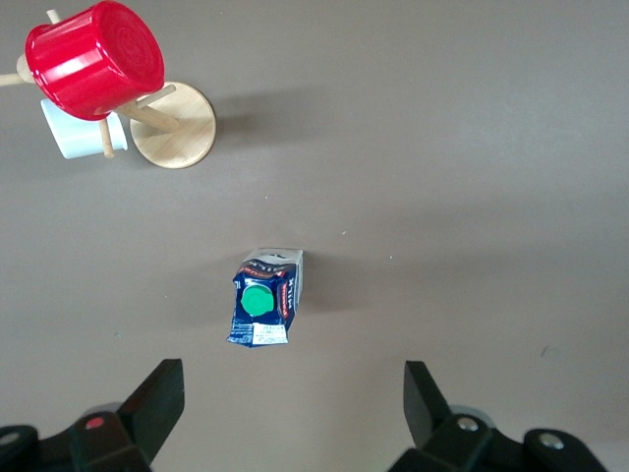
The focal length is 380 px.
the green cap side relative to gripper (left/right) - left
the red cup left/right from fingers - 0.149m to the left
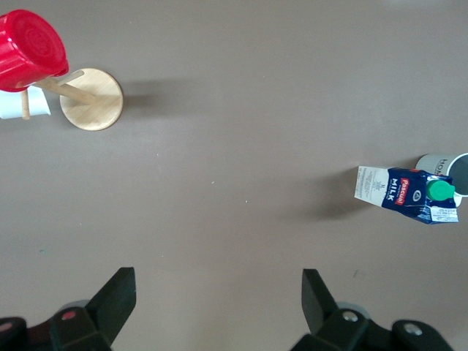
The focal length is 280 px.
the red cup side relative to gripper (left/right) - left
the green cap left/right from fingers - 0.318m to the right
